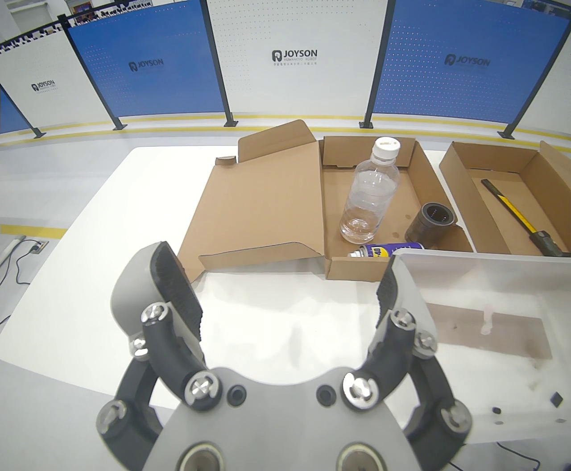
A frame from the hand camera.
The physical width of the upright bottle located at (x=371, y=196) comes out to 6 cm.
Given the black cylinder located at (x=430, y=222) and the table located at (x=88, y=250), the farther one from the lens is the table.
